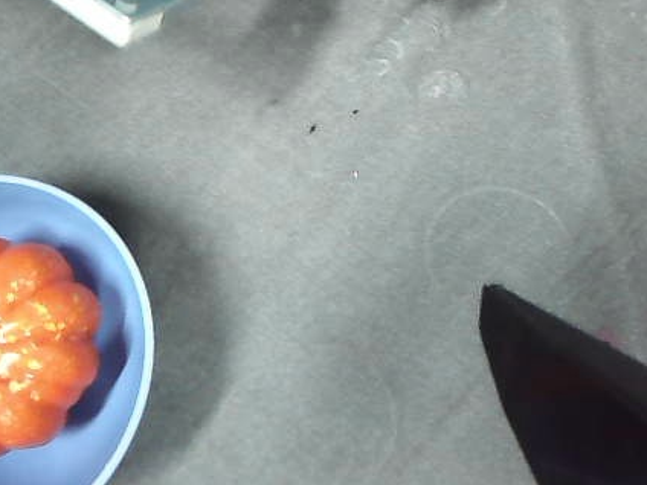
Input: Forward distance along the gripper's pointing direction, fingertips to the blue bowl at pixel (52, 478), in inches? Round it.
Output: 4 inches
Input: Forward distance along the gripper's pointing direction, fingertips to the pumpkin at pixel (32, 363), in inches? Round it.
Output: 4 inches
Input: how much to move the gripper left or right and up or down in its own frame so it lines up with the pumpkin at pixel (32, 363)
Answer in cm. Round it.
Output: Left by 7 centimeters, down by 9 centimeters
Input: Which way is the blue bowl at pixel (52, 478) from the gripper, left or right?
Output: Left
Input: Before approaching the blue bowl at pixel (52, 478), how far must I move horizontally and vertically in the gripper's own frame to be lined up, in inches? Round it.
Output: Left by 3 inches, down by 6 inches
